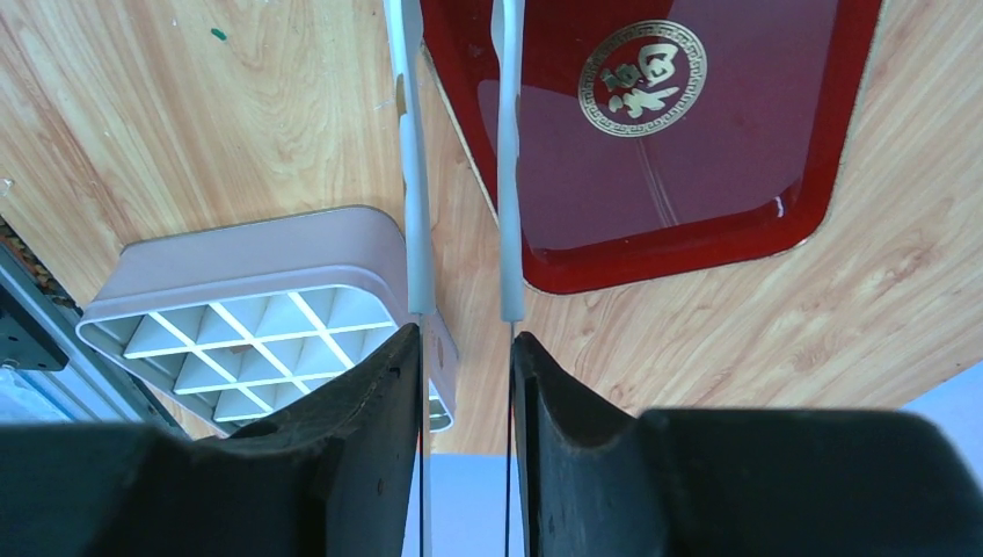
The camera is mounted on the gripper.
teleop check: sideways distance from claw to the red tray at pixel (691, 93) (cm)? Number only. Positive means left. -9.9
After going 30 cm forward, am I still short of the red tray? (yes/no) no
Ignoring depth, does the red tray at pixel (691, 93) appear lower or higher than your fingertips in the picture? higher
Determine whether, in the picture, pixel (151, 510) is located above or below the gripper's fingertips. below
